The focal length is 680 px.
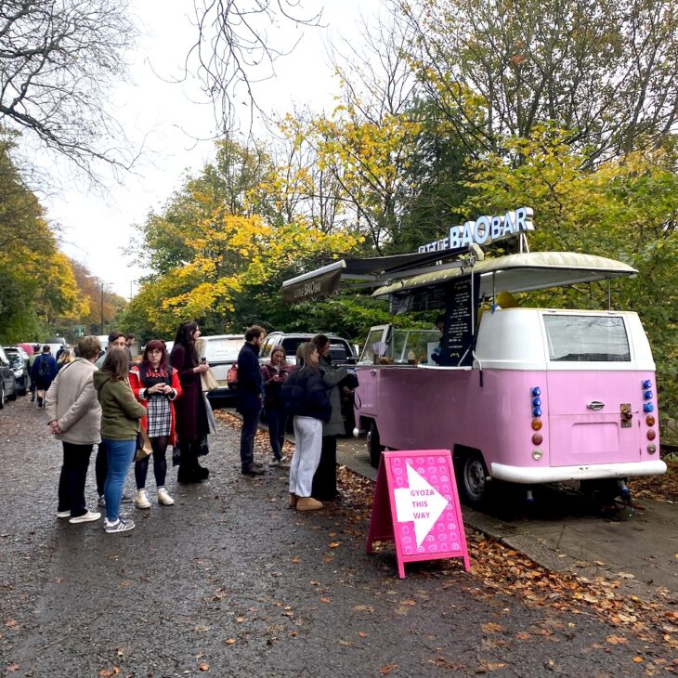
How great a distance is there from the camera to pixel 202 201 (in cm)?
3167

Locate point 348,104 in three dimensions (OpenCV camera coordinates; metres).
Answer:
(0.25, -5.99, 17.33)

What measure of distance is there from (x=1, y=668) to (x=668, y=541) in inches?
203

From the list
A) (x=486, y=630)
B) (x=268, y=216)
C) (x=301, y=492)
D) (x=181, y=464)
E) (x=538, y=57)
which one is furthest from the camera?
(x=268, y=216)

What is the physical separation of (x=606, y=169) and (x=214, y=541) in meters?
8.04

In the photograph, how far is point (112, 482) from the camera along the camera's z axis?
6.20 metres

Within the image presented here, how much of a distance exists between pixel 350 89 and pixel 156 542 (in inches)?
569

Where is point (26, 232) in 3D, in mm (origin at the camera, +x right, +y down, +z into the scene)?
(-14333, -4877, 31094)

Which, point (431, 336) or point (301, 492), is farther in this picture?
point (431, 336)

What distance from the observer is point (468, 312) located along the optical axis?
705cm

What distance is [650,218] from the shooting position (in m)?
8.33

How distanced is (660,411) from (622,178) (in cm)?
305

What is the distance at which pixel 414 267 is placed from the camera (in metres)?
7.67

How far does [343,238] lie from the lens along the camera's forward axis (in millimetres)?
16672

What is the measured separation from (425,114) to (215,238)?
9.50 m

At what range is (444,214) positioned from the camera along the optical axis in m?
16.9

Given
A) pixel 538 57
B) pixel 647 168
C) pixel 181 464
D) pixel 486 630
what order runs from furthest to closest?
pixel 538 57, pixel 647 168, pixel 181 464, pixel 486 630

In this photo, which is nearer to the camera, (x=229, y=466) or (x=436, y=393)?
(x=436, y=393)

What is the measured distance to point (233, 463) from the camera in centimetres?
998

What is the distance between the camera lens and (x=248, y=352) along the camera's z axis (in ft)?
28.8

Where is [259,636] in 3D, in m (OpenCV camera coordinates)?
(-0.46, 1.73, 3.94)

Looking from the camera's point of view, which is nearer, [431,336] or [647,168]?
[431,336]

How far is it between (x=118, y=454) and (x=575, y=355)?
14.1 feet
